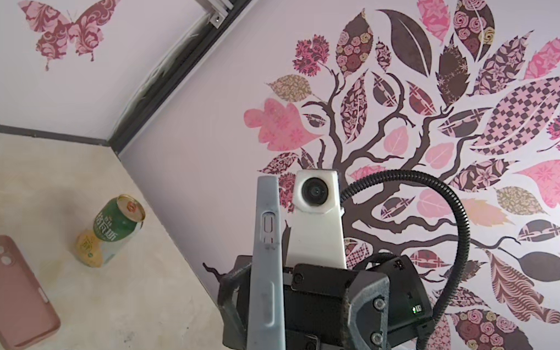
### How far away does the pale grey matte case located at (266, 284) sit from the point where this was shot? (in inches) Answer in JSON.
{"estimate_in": 4.7}

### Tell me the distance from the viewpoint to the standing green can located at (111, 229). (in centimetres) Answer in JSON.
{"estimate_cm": 56.1}

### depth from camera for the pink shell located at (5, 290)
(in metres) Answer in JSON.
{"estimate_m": 0.446}

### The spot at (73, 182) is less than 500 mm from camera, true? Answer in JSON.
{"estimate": false}

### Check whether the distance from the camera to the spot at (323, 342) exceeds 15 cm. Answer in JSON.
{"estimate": true}

